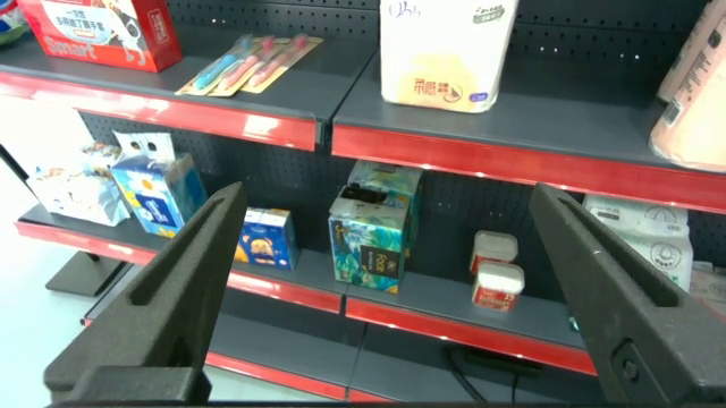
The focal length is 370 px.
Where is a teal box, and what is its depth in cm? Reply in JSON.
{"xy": [160, 185], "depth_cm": 71.7}
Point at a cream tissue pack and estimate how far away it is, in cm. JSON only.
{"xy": [445, 37], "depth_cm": 44.3}
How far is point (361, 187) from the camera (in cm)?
68.9
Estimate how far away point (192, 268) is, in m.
0.089
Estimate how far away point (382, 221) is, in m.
0.636
